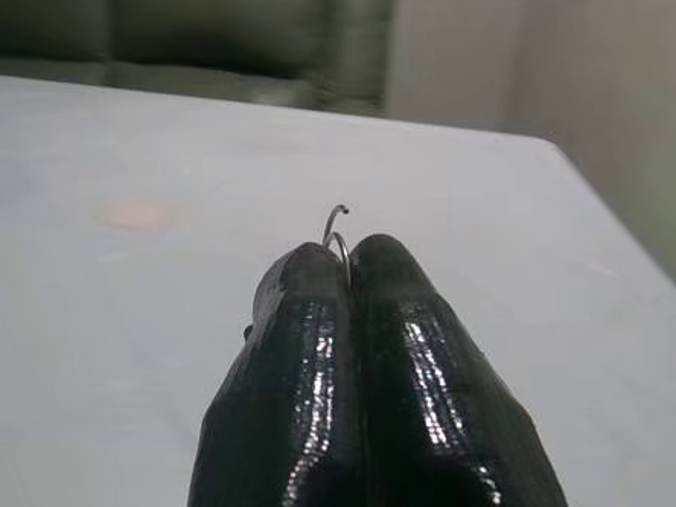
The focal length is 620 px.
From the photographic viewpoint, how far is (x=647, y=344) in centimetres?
36.6

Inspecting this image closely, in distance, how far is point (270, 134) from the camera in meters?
0.783

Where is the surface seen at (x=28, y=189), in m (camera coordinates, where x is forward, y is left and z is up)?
(0.453, 0.236, 0.049)

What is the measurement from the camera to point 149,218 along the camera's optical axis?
1.415 ft

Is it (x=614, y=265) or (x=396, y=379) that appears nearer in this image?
(x=396, y=379)

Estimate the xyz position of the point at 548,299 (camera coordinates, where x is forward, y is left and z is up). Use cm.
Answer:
(40.1, -13.1, -2.8)

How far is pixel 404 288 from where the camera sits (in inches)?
3.04

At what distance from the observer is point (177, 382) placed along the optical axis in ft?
0.904

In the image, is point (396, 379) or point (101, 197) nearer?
point (396, 379)

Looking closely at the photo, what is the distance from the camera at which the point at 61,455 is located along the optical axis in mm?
227

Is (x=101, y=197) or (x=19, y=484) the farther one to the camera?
(x=101, y=197)

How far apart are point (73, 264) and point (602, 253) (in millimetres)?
374

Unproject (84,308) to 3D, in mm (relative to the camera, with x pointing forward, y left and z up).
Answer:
(319, 134, -29)

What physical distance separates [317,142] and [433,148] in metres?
0.148

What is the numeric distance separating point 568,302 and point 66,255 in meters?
0.313

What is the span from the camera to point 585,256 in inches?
18.62

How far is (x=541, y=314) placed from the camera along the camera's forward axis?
0.381 m

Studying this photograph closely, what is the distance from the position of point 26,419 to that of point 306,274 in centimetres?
21.0

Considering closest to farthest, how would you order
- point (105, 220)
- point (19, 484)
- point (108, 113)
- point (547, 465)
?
1. point (547, 465)
2. point (19, 484)
3. point (105, 220)
4. point (108, 113)

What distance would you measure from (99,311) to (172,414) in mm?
92

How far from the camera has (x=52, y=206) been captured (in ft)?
1.410

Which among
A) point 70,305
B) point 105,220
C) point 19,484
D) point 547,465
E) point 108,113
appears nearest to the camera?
point 547,465

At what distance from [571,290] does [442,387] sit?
14.90 inches
